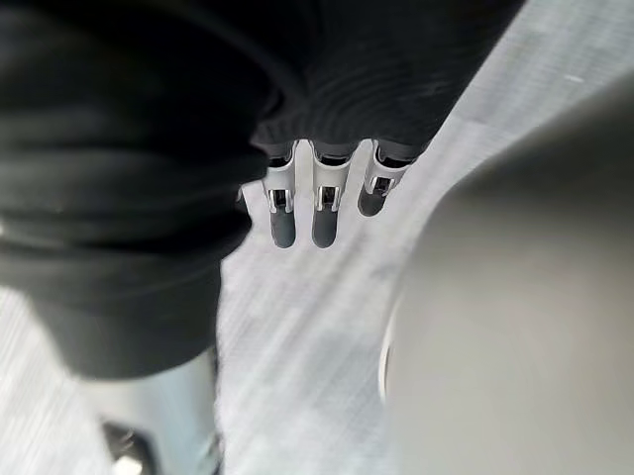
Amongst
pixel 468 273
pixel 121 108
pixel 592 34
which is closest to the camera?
pixel 121 108

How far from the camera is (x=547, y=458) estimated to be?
111 mm

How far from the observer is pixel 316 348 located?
62.3cm

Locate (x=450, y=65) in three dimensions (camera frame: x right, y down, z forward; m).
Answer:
(0.031, -0.040, 0.064)

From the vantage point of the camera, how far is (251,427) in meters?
0.668

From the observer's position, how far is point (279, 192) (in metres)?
0.132

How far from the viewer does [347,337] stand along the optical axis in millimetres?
595

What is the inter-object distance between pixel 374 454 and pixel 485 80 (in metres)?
0.711

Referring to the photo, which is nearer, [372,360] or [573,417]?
[573,417]

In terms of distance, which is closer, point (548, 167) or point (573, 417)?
point (573, 417)

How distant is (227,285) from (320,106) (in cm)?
74.9

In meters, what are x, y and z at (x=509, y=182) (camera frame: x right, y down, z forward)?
(0.114, -0.037, 0.167)

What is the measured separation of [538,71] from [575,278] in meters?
0.581

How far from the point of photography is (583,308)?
0.113 m

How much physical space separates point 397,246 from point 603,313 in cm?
46.8

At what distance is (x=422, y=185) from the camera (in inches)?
22.51

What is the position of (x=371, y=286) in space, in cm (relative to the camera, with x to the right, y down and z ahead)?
(12.7, 7.4, 58.8)

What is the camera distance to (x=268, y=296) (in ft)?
2.316

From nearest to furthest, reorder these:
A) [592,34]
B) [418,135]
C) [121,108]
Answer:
[121,108] < [418,135] < [592,34]

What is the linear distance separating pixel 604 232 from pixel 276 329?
623 mm

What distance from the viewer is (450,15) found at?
0.052 metres

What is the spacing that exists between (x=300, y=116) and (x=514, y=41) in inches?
27.08
